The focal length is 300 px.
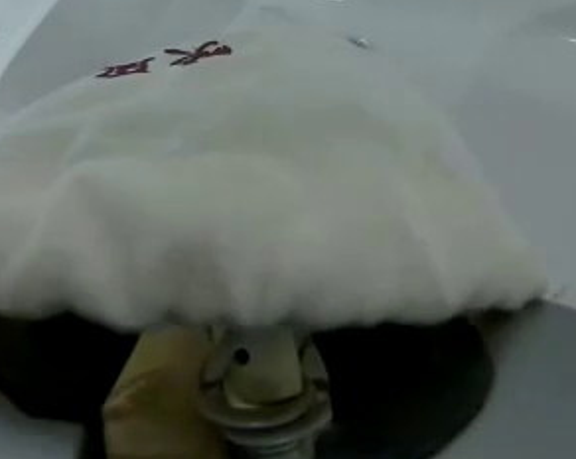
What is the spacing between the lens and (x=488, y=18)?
139 millimetres

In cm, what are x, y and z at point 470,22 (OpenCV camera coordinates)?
(12.2, -11.5, 14.6)

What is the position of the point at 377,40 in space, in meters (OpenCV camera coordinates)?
(0.067, -0.123, 0.175)

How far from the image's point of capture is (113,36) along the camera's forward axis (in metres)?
0.268

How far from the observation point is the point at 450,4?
0.482 feet

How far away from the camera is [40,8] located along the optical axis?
231 mm

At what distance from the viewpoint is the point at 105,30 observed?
0.849ft

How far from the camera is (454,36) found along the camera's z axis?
0.152 m

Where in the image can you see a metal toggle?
(261, 394)

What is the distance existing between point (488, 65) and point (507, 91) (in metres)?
0.020

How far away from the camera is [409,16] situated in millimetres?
166

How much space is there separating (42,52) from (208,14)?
213 millimetres

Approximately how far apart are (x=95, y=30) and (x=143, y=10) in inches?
2.64

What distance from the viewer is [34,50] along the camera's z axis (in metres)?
0.225
